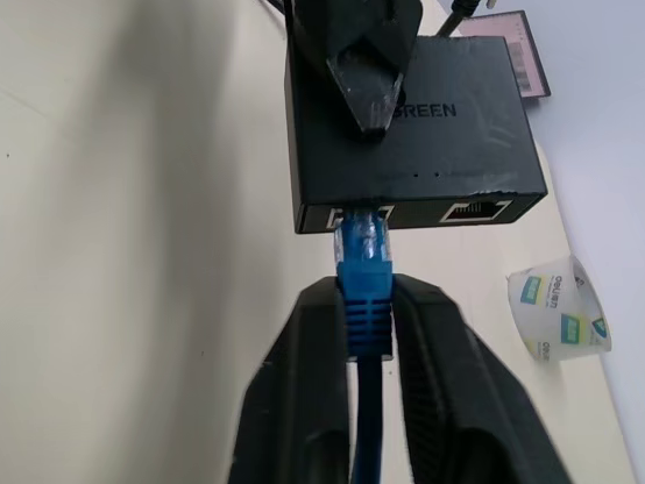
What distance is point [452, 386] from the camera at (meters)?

roughly 0.064m

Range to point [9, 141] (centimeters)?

roughly 14.3cm

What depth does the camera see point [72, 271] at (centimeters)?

roughly 14.3cm

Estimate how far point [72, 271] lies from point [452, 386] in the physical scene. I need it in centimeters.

roughly 12.5cm

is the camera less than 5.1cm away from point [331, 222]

no

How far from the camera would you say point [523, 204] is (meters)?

roughly 0.118m

